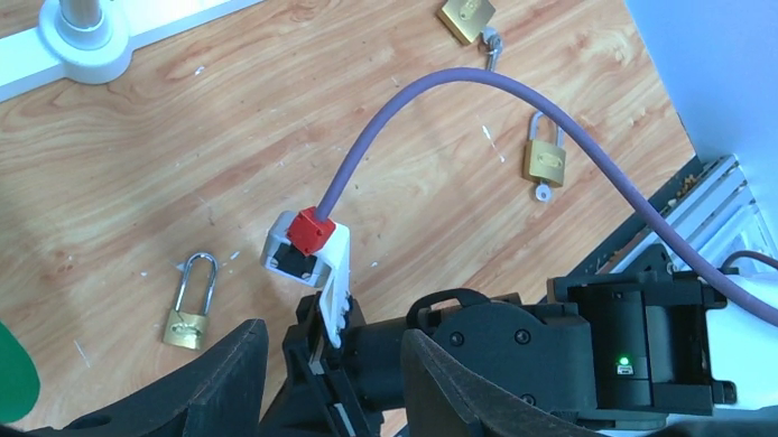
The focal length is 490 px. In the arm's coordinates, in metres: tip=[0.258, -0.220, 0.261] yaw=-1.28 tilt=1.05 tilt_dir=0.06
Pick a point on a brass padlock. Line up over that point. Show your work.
Brass padlock: at (187, 308)
Spot straight below the gripper: (214, 333)
Offset right in the picture ≈ -0.021 m
Offset up in the picture ≈ 0.019 m
Picture right, in the arm's axes = (cos(yaw), sin(yaw)) = (cos(-1.28), sin(-1.28)) = (0.287, -0.958)
Picture up, in the arm's axes = (-sin(yaw), cos(yaw)) = (0.958, 0.287)
Move = offset right × picture right + offset up × picture up = -0.021 × (0.287, -0.958) + 0.019 × (0.958, 0.287) = (0.012, 0.026) m
New position = tip + move = (0.258, -0.220) + (0.012, 0.026) = (0.270, -0.194) m
Length of the move = √(0.012² + 0.026²) = 0.029 m
Lined up before the move (within 0.02 m)? 0.029 ≥ 0.02, so no
